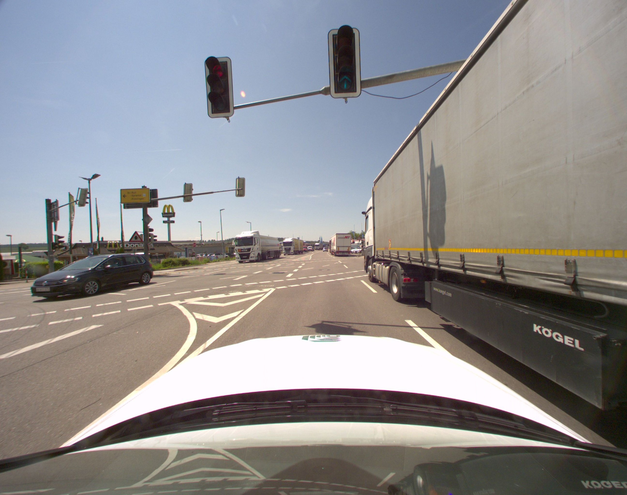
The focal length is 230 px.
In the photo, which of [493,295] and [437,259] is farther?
[437,259]

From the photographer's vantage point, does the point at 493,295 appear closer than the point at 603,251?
No

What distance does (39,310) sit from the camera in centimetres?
678

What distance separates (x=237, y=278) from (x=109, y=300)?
508cm

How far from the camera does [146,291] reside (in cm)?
930

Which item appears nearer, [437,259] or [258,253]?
[437,259]

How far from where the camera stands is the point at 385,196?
24.1 feet

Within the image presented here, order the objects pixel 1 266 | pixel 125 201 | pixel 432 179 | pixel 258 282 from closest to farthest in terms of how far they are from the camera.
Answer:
pixel 432 179 → pixel 258 282 → pixel 125 201 → pixel 1 266

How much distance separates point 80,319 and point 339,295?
6419 mm

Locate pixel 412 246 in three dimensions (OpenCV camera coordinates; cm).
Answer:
(209, 1, 521)

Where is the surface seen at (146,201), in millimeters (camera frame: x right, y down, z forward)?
(-11826, -3029, 16235)

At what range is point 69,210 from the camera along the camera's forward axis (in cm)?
2624

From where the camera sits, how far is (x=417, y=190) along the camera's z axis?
4.89 m

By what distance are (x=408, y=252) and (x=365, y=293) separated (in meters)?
2.70

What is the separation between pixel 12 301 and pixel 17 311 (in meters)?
3.67

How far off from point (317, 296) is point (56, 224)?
2280 centimetres

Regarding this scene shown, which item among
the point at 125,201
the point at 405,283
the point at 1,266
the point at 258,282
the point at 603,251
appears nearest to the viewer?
the point at 603,251

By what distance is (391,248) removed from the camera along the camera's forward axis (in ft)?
22.0

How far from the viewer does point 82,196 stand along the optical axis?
1656cm

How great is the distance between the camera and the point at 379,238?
821cm

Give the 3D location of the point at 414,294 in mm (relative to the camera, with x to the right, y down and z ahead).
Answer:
(2306, 1150, 5591)

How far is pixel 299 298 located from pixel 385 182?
175 inches

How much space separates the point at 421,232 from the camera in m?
4.67
